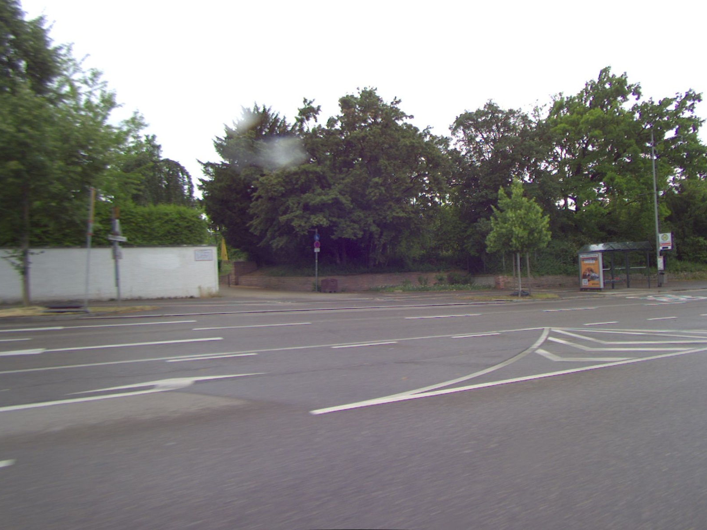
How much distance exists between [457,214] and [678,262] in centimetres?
2123

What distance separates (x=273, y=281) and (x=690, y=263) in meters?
36.8

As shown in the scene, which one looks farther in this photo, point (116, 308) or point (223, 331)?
point (116, 308)

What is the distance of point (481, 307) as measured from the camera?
605 inches

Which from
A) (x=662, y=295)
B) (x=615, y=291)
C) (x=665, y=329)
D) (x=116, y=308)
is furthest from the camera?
(x=615, y=291)

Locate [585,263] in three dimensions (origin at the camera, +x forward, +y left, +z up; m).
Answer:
(25.86, -13.93, 0.08)

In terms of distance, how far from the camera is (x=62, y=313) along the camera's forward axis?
11856 millimetres

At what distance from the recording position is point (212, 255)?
20535mm

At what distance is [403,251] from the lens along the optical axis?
32.1 metres

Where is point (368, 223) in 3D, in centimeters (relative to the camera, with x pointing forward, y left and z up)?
(2694, -91, 248)

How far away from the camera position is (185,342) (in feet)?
25.7

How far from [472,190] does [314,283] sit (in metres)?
13.5

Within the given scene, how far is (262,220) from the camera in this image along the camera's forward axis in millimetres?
29077

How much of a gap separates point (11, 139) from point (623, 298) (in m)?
22.2

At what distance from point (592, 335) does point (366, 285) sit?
19.3 m

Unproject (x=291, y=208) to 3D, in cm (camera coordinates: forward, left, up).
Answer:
(2613, 371, 324)

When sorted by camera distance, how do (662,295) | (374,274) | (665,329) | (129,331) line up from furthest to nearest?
1. (374,274)
2. (662,295)
3. (665,329)
4. (129,331)

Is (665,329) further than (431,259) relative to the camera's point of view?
No

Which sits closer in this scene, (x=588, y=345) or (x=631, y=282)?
(x=588, y=345)

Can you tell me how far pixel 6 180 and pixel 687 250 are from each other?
48.7 meters

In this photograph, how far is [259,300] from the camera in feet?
54.5

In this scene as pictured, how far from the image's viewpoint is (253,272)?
107ft

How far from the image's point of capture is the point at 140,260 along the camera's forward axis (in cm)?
1900
